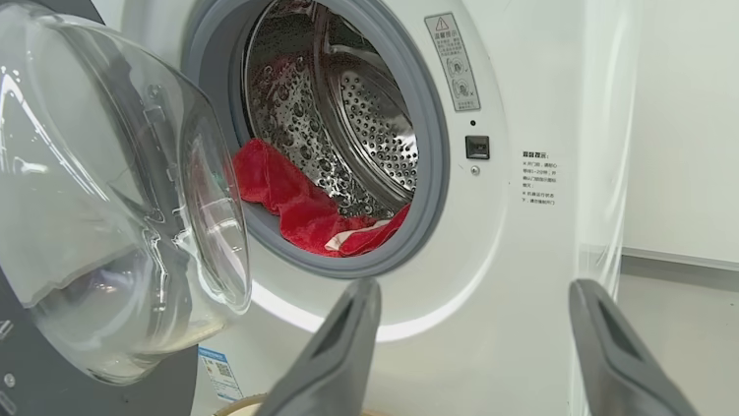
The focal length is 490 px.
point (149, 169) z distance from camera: 37.5 cm.
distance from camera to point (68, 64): 35.3 cm.
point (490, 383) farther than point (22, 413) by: 22.4 cm.
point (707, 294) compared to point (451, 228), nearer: Point (451, 228).
